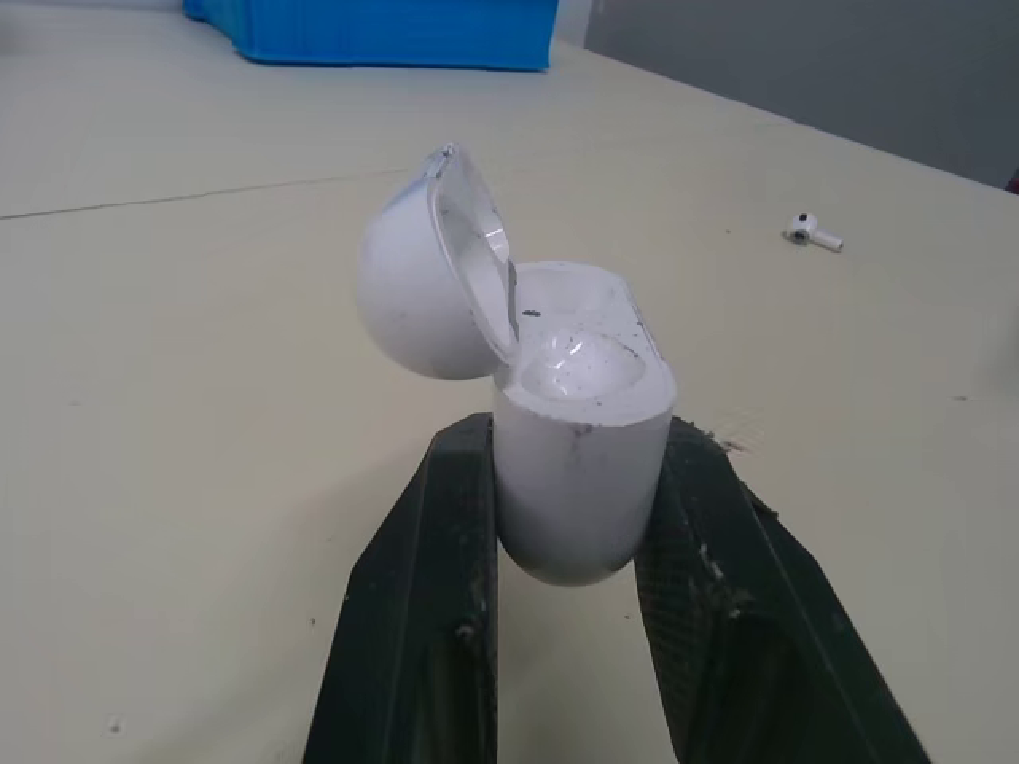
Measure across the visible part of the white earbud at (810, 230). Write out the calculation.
Physical span ~ 2.5 cm
Edges: (786, 226), (832, 234)
Apparent span = sqrt((832 - 786)**2 + (234 - 226)**2) = 47 px
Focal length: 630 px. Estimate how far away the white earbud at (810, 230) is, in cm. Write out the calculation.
Depth = focal length * physical span / apparent span = 630 * 2.5 / 47 = 33.5 cm
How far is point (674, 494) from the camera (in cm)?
7.0
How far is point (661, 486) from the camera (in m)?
0.074
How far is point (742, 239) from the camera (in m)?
0.320
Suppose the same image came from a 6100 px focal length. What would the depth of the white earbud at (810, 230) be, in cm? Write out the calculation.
Depth = focal length * physical span / apparent span = 6100 * 2.5 / 47 = 324.5 cm
